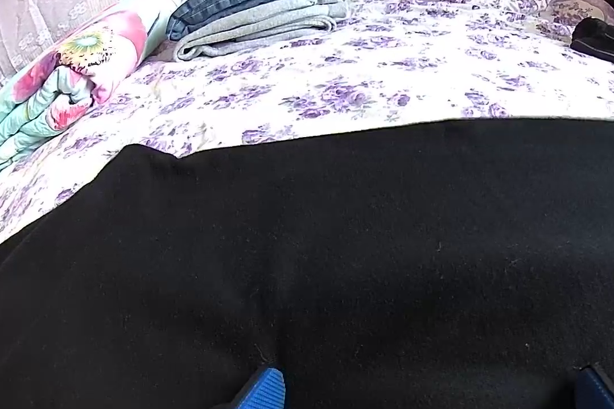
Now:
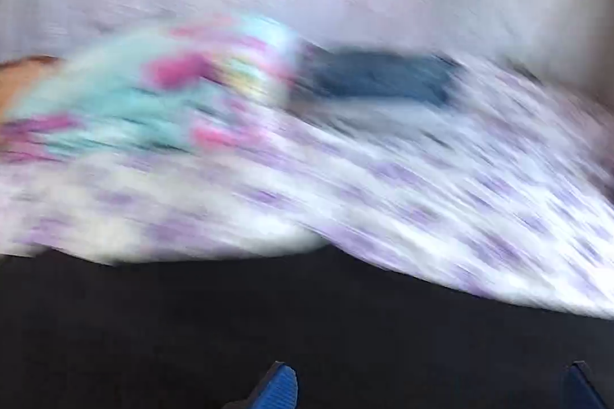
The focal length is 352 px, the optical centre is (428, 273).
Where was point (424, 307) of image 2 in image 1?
[151, 185]
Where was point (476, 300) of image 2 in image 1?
[230, 156]
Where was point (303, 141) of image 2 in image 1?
[151, 79]
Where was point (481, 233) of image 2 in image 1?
[316, 87]
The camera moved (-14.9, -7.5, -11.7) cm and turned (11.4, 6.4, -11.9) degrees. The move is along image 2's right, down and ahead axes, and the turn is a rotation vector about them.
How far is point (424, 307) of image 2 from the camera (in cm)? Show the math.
Same point in image 1: (151, 185)
Lens distortion: too large to triangulate
Depth by eye ≈ 24.9 cm
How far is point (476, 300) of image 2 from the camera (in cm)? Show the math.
Same point in image 1: (230, 156)
Lens distortion: too large to triangulate
Depth by eye ≈ 27.6 cm
